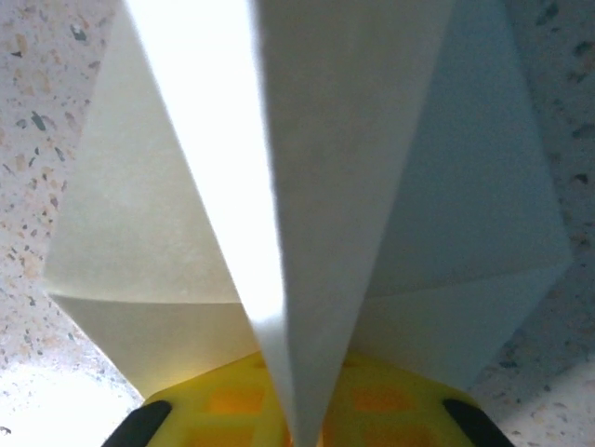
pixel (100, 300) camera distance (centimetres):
6.4
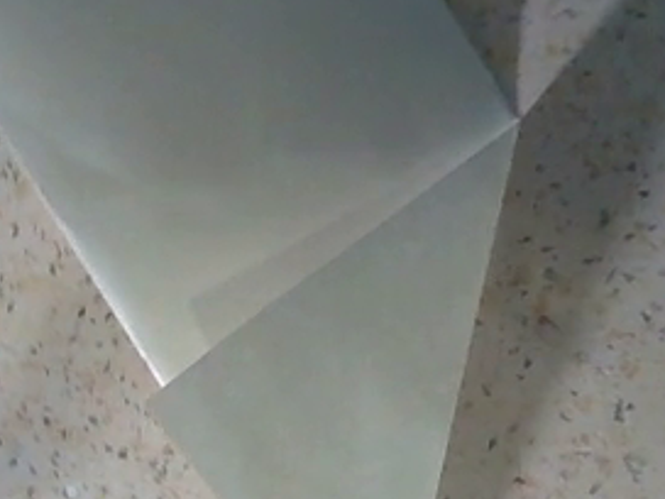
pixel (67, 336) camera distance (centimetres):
25.8
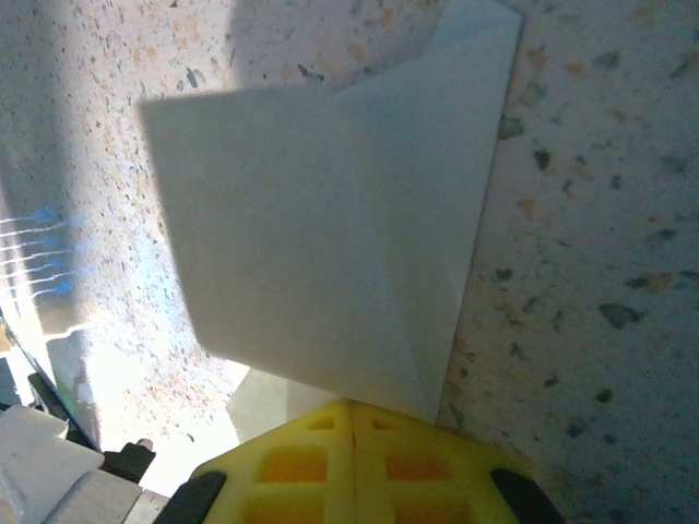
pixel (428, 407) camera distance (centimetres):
7.7
